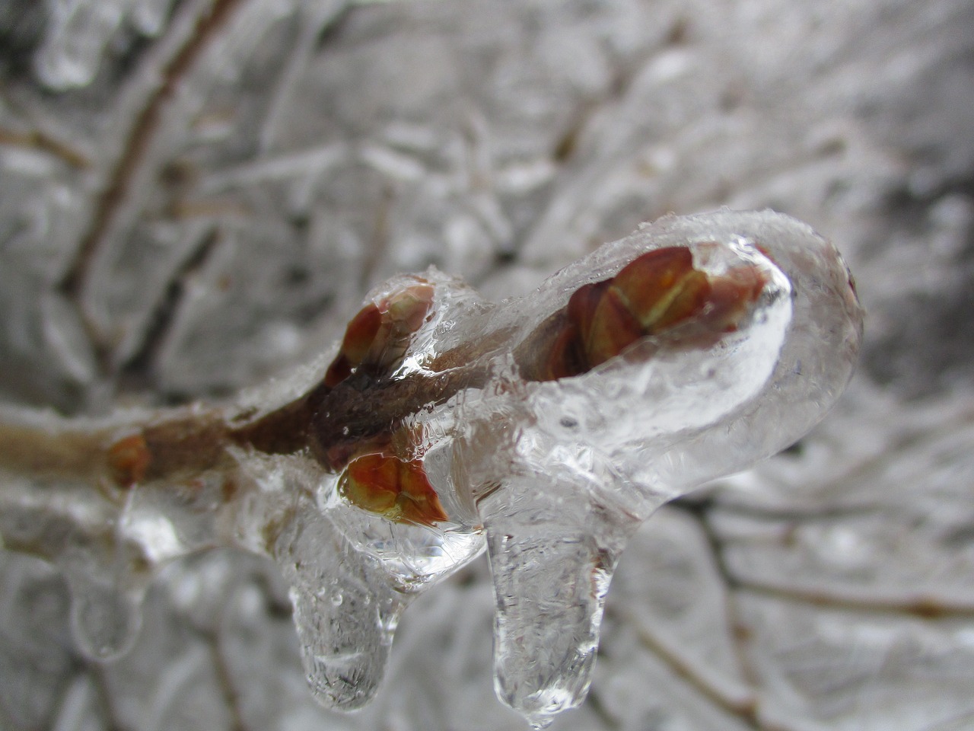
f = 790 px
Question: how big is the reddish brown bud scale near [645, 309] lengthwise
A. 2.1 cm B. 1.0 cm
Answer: B

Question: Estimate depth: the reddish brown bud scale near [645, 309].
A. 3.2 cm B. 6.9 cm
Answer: A

